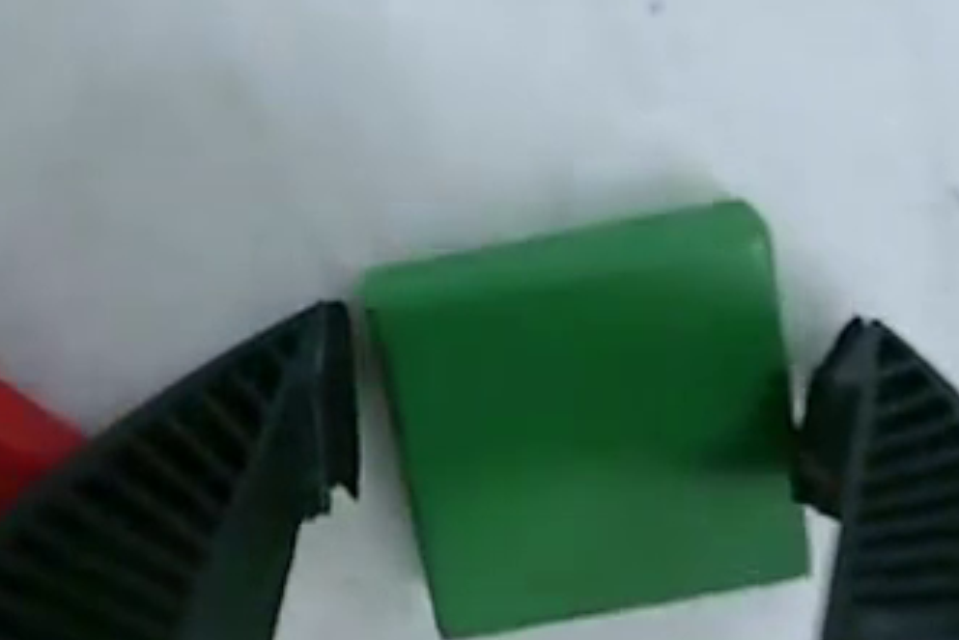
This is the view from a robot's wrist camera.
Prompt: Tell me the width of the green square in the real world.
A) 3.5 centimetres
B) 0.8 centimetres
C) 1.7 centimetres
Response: A) 3.5 centimetres

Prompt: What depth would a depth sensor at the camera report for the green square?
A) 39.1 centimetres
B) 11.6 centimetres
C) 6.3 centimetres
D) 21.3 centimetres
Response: B) 11.6 centimetres

